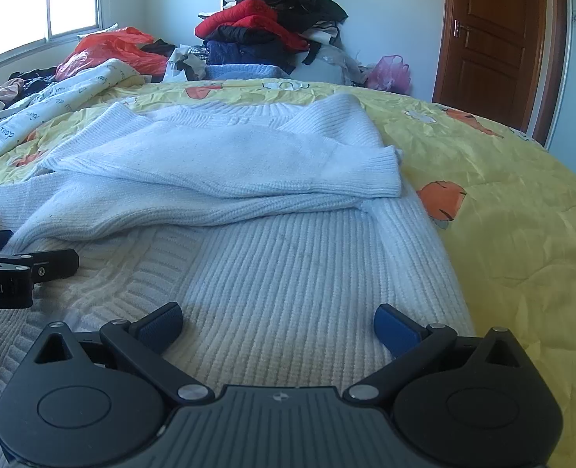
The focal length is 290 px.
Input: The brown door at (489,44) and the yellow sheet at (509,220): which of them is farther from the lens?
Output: brown door
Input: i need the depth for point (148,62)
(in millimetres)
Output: 756
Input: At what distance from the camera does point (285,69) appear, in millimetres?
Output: 1516
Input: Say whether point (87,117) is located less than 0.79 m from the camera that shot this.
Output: yes
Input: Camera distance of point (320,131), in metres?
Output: 0.288
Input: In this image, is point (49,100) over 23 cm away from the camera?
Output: yes
